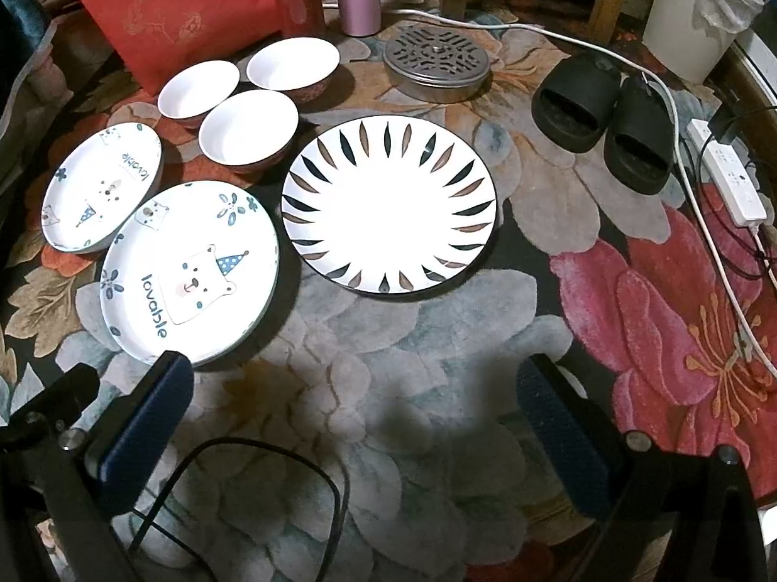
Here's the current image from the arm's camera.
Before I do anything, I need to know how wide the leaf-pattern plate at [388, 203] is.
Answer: 7.8 inches
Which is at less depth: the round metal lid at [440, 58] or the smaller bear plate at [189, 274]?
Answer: The smaller bear plate
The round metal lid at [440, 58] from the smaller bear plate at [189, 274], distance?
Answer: 15.2 inches
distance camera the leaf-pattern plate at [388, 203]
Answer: 14.9 inches
